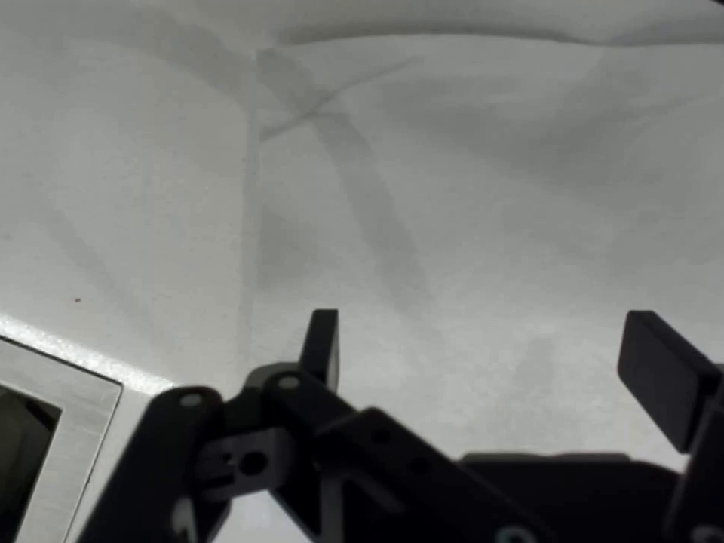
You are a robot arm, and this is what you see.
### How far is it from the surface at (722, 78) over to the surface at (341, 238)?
My estimate is 14.0 cm.

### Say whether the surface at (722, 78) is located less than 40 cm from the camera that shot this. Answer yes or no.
yes

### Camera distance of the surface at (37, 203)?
Around 19.8 cm.

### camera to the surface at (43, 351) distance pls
Its depth is about 20.6 cm.

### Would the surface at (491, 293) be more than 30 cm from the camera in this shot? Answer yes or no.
no

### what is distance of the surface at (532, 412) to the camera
Approximately 20.7 cm.

